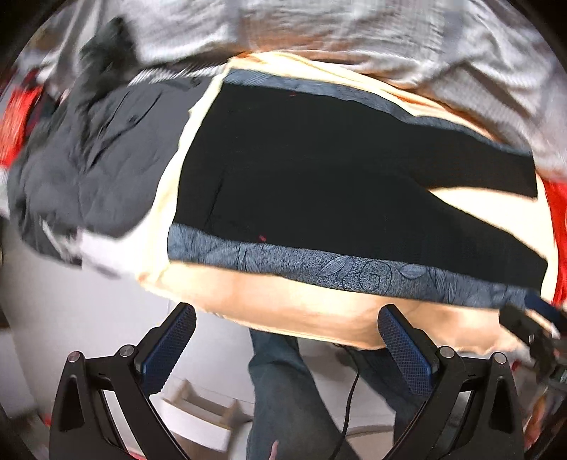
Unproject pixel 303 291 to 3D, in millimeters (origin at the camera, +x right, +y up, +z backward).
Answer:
(27, -72, -288)

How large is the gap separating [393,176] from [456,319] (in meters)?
0.271

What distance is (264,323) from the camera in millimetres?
316

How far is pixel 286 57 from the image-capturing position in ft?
1.074

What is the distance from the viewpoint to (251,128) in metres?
0.296

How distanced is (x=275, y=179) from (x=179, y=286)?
0.219 m

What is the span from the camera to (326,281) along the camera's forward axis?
0.274 metres

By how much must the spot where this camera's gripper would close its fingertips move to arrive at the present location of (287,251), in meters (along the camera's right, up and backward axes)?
(0.005, 0.019, -0.136)

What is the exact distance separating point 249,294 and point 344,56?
1.498 feet

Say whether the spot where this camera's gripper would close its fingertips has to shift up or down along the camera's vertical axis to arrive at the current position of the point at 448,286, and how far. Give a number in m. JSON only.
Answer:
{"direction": "down", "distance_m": 0.038}

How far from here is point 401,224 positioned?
0.273m

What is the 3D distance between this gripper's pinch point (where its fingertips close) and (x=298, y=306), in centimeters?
17.8

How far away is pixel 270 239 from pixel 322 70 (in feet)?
1.127

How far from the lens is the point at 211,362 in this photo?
2.407 ft

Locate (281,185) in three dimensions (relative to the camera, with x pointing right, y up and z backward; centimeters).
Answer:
(-0.3, 6.9, -27.9)

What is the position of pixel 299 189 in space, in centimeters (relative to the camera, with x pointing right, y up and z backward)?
(2.1, 6.4, -27.9)

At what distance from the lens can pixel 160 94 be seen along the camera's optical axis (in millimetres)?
337

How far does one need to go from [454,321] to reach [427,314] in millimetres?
68

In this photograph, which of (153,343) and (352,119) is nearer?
(153,343)

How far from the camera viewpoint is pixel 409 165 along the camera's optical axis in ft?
0.977

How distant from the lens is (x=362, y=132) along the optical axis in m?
0.306

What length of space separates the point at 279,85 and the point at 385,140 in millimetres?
204

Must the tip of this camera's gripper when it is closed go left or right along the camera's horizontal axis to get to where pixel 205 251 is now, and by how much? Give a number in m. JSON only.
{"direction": "left", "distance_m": 0.100}

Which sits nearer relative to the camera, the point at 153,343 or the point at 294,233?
the point at 153,343

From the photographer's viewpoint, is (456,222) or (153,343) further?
(456,222)
